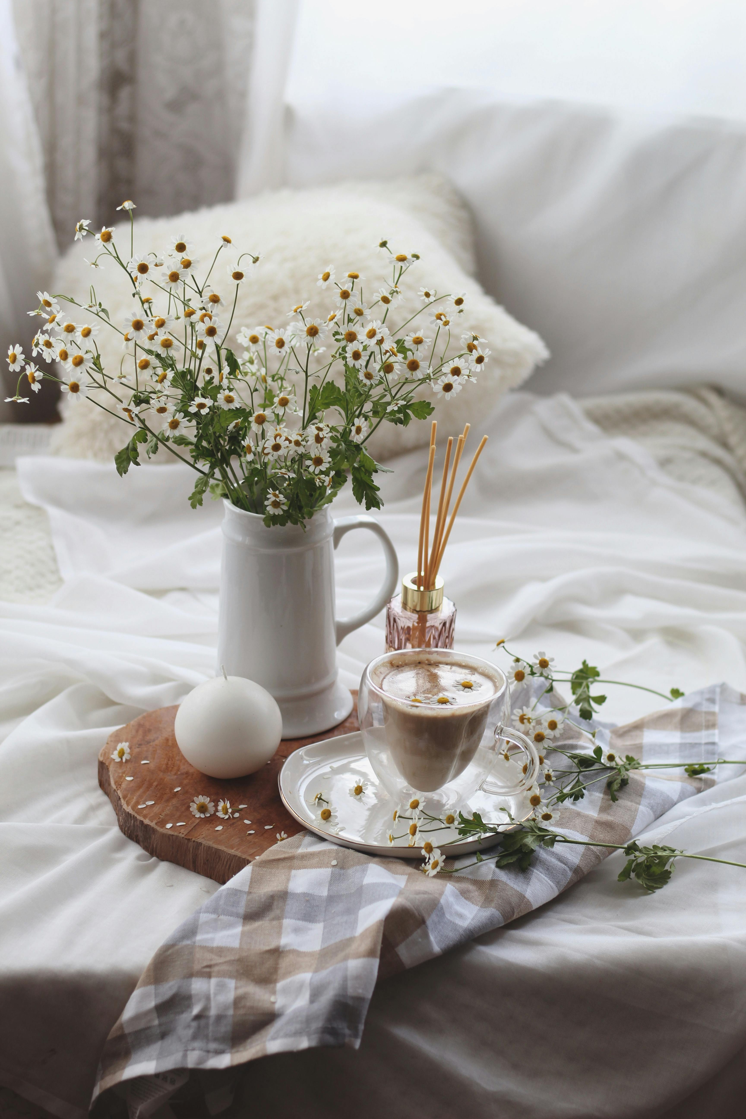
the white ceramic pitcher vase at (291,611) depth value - 94.0cm
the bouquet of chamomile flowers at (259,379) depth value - 90.8cm
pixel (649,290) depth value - 177.8cm
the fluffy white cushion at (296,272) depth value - 139.1cm
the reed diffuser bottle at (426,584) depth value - 96.8cm
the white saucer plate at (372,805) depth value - 88.7cm
